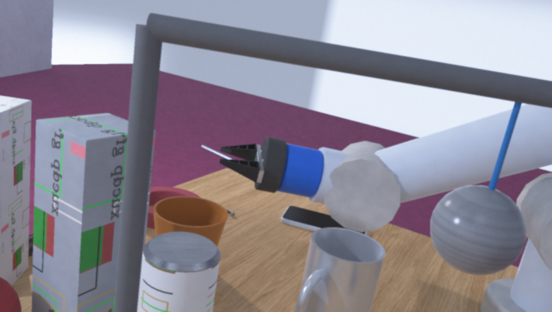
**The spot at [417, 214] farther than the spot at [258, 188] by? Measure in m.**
2.168 m

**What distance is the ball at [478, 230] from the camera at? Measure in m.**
0.213 m

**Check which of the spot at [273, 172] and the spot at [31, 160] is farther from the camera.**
the spot at [31, 160]

